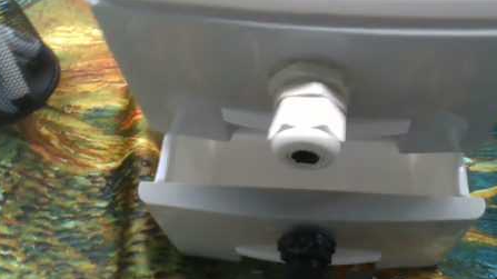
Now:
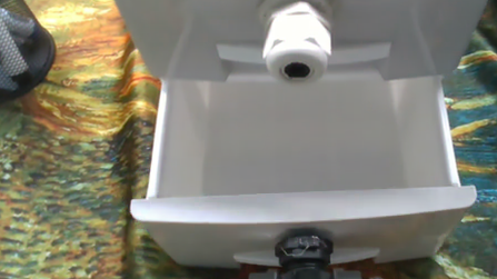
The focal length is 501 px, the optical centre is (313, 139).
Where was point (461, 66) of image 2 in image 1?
hidden
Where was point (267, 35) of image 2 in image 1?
[275, 114]
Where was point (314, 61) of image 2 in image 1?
[324, 151]
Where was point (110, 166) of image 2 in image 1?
[105, 204]
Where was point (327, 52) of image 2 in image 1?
[340, 139]
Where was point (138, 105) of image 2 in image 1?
[139, 142]
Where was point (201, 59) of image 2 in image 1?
[205, 118]
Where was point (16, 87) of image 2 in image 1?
[15, 110]
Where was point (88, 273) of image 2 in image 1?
out of view
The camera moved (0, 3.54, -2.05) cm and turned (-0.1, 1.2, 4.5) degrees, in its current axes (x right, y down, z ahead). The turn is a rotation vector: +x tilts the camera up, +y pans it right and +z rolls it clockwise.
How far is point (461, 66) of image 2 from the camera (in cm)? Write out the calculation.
Match in image 1: hidden, so can't triangulate
Estimated depth ≈ 39.8 cm
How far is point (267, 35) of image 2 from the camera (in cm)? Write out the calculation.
Match in image 1: (275, 114)
Lens distortion: small
With the camera's turn undone = (275, 114) rotated by (0.1, -1.2, -4.5) degrees = (263, 117)
Parallax in y = 117 − 35 = 82 px
Pixels from centre = 117 − 139 = -22 px
Depth = (focal length × move down − pixels from centre × move ahead) / parallax = (501 × 3.54 − (-22) × (-2.05)) / 82 = (1773.54 − 45.1) / 82 = 1728.44 / 82 = 21.1 cm
